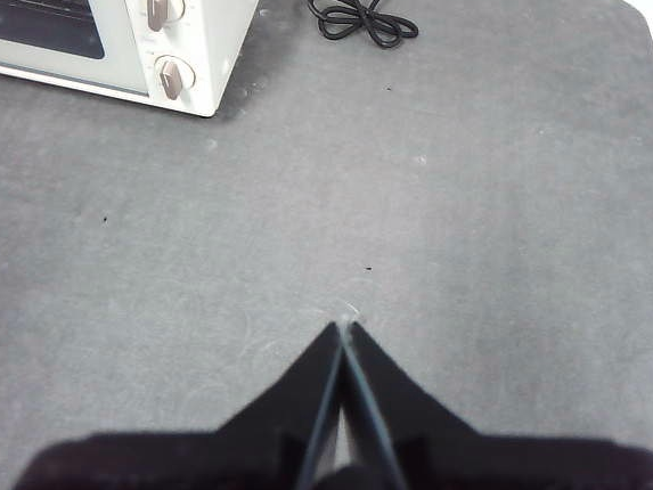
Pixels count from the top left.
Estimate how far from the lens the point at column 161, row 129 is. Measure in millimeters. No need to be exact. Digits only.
544
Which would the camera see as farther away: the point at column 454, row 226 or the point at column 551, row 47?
point at column 551, row 47
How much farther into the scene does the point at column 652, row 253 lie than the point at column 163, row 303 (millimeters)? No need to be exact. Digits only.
94
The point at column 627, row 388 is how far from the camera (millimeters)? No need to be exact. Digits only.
467
